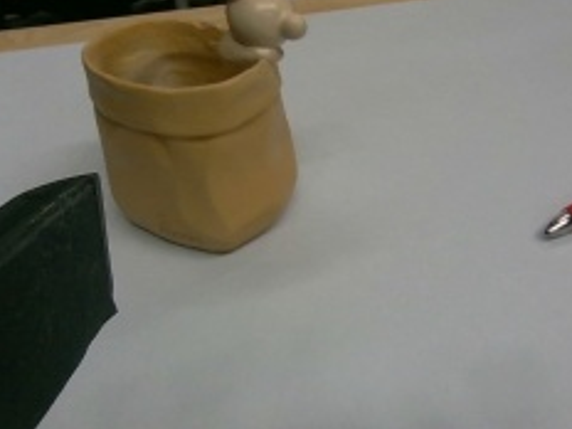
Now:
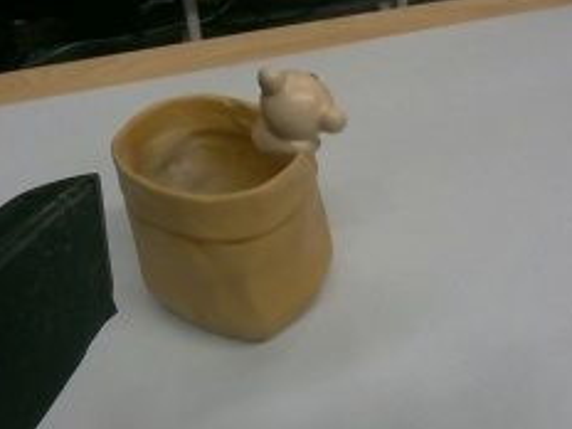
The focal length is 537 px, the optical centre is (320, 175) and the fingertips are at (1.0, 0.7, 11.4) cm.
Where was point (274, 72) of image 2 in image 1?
out of view
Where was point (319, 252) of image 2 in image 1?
[282, 167]
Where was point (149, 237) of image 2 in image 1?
[115, 139]
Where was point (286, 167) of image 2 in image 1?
[249, 69]
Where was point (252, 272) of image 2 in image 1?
[214, 172]
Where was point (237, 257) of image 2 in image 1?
[199, 155]
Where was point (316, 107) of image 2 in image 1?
[278, 13]
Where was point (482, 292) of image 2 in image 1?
[442, 217]
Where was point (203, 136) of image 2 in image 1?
[175, 60]
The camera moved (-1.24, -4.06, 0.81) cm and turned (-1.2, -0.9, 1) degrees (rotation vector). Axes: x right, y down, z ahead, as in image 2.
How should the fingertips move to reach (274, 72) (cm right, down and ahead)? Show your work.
In image 1: out of view, so can't triangulate
Estimated depth ≈ 19.0 cm
Right of the camera = (x − centre x) × depth ÷ focal length = (274 − 320) × 19.0 ÷ 537 = -1.6 cm
Down from the camera = (y − centre y) × depth ÷ focal length = (72 − 175) × 19.0 ÷ 537 = -3.6 cm
From the fingertips = (right, down, depth) − fingertips = (-1.6, -3.6, 19.0) − (1.0, 0.7, 11.4) = (-2.6, -4.3, 7.6) cm
If I closed now, would that point be between the fingertips? no
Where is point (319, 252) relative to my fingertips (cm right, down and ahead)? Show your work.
In image 1: (282, 167)
Lens distortion: small
With the camera's turn undone = (282, 167) rotated by (1.2, 0.9, -1) degrees = (290, 156)
Shift in y = 156 − 252 = -96 px
Pixels from centre = 156 − 175 = -19 px
Depth = (focal length × move down − pixels from centre × move ahead) ÷ shift = (537 × (-4.06) − (-19) × 0.81) ÷ (-96) = (-2180.22 − (-15.39)) ÷ (-96) = -2164.83 ÷ (-96) = 22.6 cm
Right of the camera = (x − centre x) × depth ÷ focal length = (319 − 320) × 22.6 ÷ 537 = 0.0 cm
Down from the camera = (y − centre y) × depth ÷ focal length = (252 − 175) × 22.6 ÷ 537 = 3.2 cm
From the fingertips = (right, down, depth) − fingertips = (0.0, 3.2, 22.6) − (1.0, 0.7, 11.4) = (-1.0, 2.5, 11.2) cm
If I closed now, would that point be between the fingertips? no
